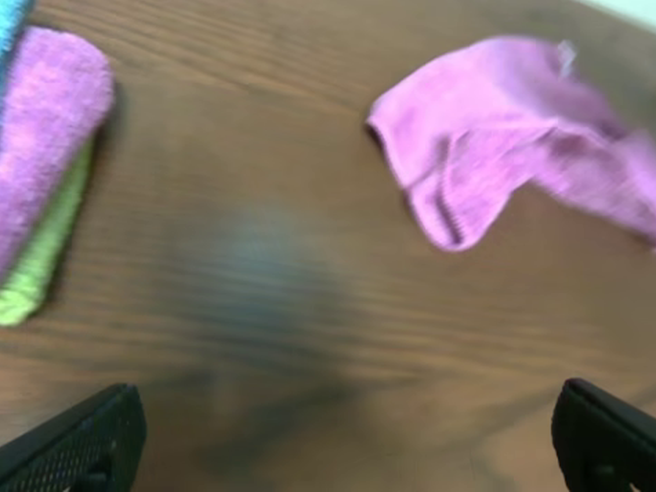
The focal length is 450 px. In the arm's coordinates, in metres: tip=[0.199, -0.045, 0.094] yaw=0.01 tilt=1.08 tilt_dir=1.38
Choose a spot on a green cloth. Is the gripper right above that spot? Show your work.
Green cloth: at (3, 310)
Spot straight below the gripper: (243, 466)
Gap right in the image ≈ -0.099 m
Gap up in the image ≈ 0.045 m
Image right, in the arm's axes = (cos(yaw), sin(yaw)) = (cos(0.01), sin(0.01)) = (1.000, 0.010)
Image up, in the arm's axes = (-sin(yaw), cos(yaw)) = (-0.010, 1.000)
Move = gap right × image right + gap up × image up = -0.099 × (1.000, 0.010) + 0.045 × (-0.010, 1.000) = (-0.099, 0.044) m
New position = tip + move = (0.199, -0.045) + (-0.099, 0.044) = (0.100, -0.001) m
Length of the move = √((-0.099)² + 0.044²) = 0.108 m
Lined up (within 0.02 m)? 0.108 ≥ 0.02, so no
